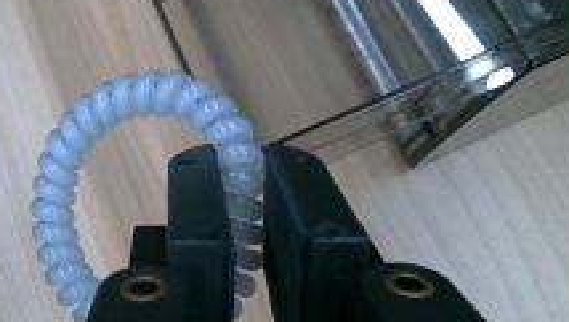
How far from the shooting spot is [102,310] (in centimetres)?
6.4

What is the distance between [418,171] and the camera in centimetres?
26.8

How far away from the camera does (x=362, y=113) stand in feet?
0.57

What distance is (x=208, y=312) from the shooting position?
75 mm

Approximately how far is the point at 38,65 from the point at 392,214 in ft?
0.58

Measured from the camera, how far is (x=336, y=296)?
0.253 ft

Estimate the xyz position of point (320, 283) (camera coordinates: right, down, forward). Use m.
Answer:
(0.004, 0.016, 0.076)

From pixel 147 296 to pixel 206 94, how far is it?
4.2 cm

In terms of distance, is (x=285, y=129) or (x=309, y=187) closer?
(x=309, y=187)

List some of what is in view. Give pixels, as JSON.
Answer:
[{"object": "pale blue spiral hair tie", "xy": [142, 187]}]

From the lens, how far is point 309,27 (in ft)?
0.92

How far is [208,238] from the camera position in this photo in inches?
2.98

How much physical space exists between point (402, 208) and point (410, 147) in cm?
2.8

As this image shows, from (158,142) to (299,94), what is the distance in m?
0.07

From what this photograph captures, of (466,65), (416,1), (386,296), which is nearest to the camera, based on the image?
(386,296)

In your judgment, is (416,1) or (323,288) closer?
(323,288)

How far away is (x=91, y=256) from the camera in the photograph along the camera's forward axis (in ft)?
0.80

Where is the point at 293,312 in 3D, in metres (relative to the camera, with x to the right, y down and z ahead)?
(0.001, 0.020, 0.079)
